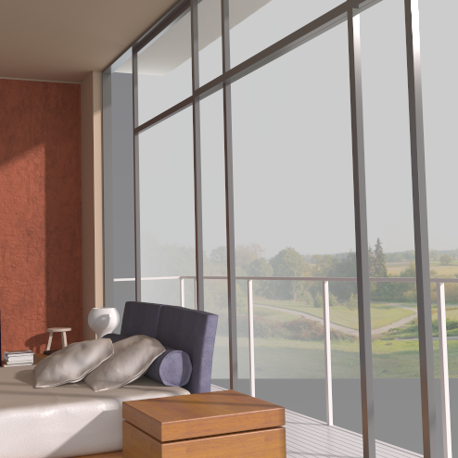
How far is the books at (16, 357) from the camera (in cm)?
783.4
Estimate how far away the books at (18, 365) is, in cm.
781.1
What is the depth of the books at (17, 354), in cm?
784.2
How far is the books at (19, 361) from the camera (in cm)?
783.1
